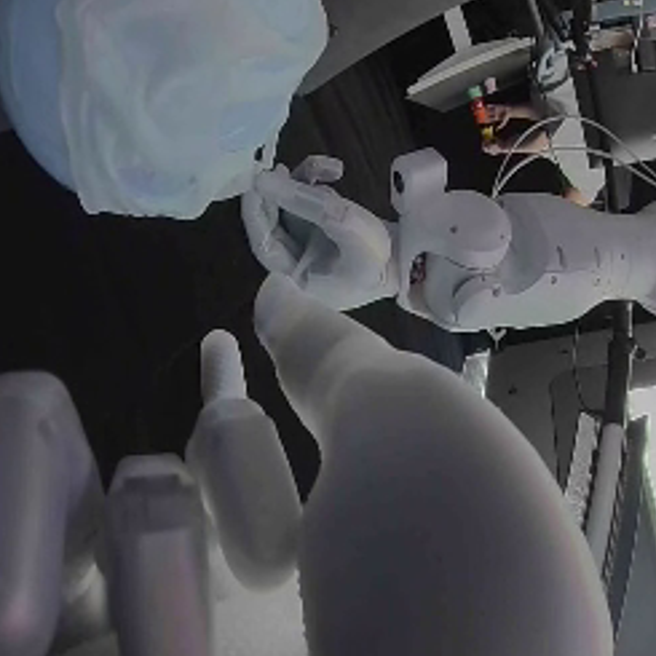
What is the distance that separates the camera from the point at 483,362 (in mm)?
2856

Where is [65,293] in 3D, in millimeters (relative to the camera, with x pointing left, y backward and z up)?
(429, -504, 66)

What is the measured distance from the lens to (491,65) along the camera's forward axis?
1.481m

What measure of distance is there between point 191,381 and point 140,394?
0.381ft

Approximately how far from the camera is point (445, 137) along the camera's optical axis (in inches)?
99.81

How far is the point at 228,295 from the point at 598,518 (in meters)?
0.827

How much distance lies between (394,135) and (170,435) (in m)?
2.092

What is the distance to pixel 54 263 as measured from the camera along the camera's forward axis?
491 mm

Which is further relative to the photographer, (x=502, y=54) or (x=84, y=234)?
(x=502, y=54)

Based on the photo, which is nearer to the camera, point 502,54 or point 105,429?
point 105,429

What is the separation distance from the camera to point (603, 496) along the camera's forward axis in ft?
1.516

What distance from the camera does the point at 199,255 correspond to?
2.554 feet

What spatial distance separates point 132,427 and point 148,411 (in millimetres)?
42

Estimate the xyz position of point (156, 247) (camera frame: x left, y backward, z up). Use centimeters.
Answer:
(34.2, -68.2, 14.1)

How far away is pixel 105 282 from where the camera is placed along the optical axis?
573 mm

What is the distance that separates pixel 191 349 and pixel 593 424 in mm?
793

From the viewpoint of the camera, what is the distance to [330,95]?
156.9 centimetres

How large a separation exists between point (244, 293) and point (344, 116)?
1.105 meters

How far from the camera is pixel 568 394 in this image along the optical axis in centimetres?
226.2

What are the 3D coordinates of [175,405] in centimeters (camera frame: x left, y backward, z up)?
(30.0, -65.9, -11.5)
